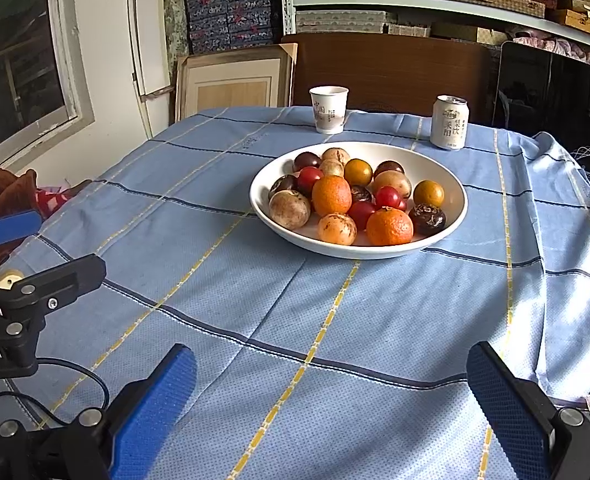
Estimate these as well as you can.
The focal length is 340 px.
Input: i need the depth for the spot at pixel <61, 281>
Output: 12.9cm from the camera.
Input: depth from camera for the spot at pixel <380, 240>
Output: Roughly 31.6cm.
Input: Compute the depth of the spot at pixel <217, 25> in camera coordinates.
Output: 148.0cm from the camera.
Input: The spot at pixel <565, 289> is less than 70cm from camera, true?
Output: Yes
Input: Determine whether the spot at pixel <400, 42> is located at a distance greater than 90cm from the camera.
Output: Yes
